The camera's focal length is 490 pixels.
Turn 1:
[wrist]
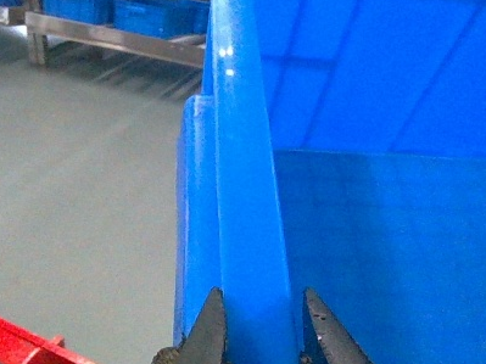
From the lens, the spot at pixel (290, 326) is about 93 millimetres away.
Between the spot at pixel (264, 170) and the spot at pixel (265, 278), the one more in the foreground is the spot at pixel (265, 278).
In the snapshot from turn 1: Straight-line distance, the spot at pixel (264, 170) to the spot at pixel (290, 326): 42 millimetres.
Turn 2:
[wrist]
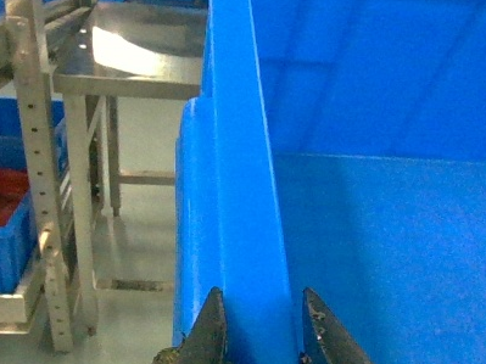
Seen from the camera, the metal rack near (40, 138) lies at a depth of 910 millimetres.
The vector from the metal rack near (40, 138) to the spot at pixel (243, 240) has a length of 893 millimetres.
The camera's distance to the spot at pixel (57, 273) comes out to 1092 millimetres.
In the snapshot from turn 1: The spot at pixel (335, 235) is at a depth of 305 millimetres.
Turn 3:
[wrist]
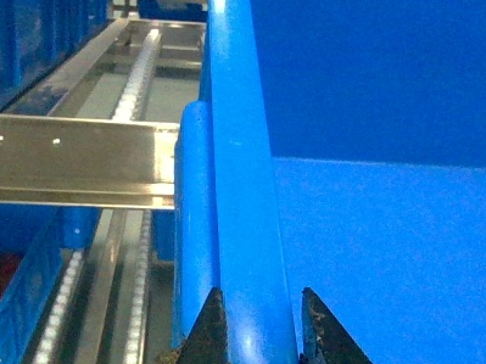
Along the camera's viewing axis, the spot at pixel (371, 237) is 320 millimetres out.
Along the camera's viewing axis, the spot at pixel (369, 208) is 333 millimetres out.
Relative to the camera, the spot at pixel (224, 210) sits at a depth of 115 millimetres.
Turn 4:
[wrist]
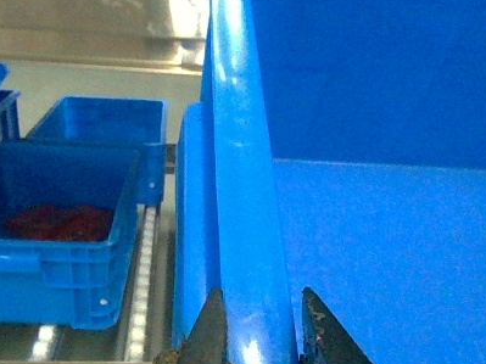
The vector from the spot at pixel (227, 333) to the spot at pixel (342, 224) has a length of 236 millimetres.
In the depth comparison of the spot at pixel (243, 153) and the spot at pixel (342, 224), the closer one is the spot at pixel (243, 153).
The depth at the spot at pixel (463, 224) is 332 millimetres.
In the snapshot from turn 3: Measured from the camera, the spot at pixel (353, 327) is 276 millimetres away.
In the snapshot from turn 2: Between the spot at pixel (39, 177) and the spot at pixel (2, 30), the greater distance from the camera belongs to the spot at pixel (39, 177).
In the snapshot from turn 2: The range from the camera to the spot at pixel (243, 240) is 106 millimetres.
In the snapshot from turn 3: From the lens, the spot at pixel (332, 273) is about 298 millimetres away.
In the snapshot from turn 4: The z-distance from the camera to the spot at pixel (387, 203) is 332 millimetres.
